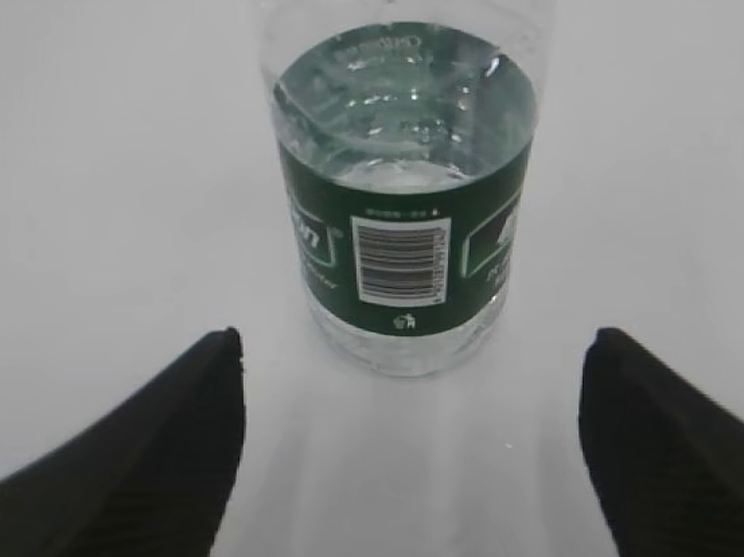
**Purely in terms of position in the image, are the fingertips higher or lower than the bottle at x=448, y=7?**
lower

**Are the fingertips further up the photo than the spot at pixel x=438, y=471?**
yes

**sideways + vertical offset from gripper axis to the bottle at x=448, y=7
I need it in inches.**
right 1.0 in / up 1.2 in

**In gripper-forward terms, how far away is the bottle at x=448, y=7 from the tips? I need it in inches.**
9.7 in

